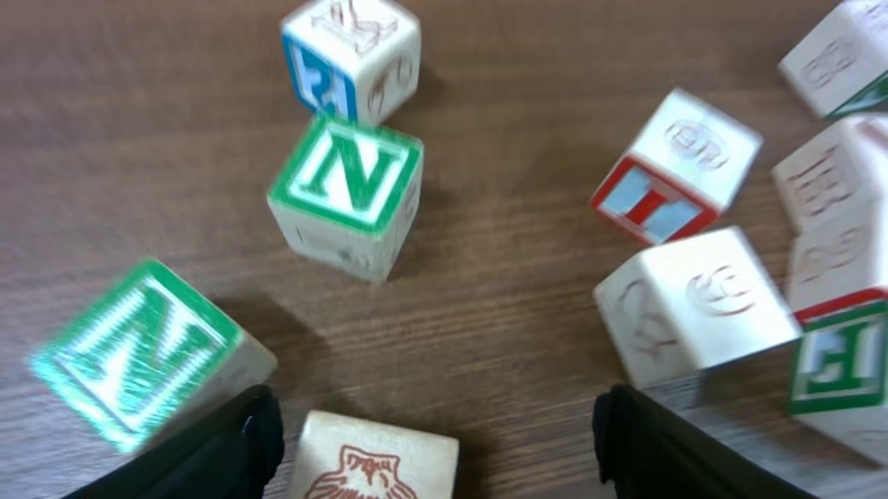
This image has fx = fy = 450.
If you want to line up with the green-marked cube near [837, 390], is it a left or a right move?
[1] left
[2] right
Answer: 2
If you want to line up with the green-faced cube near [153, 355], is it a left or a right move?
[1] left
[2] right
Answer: 1
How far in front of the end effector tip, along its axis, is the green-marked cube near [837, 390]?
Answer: 16 mm
